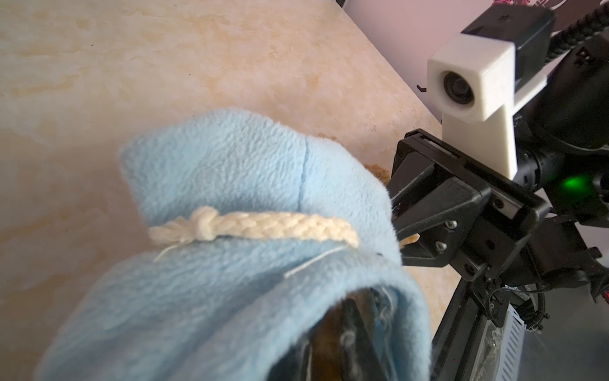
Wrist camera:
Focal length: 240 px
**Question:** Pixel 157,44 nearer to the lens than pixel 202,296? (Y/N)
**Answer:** N

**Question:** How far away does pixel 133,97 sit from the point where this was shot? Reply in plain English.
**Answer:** I'd estimate 12.3 inches.

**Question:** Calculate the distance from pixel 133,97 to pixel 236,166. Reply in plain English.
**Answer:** Just about 12.0 inches.

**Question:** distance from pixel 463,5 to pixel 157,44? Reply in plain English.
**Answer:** About 26.5 inches, straight-line.

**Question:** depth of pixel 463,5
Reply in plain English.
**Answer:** About 21.3 inches from the camera.

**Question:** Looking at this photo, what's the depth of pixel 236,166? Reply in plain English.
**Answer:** The depth is 3.7 inches.

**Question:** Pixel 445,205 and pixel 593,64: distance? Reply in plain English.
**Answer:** Just about 4.6 inches.

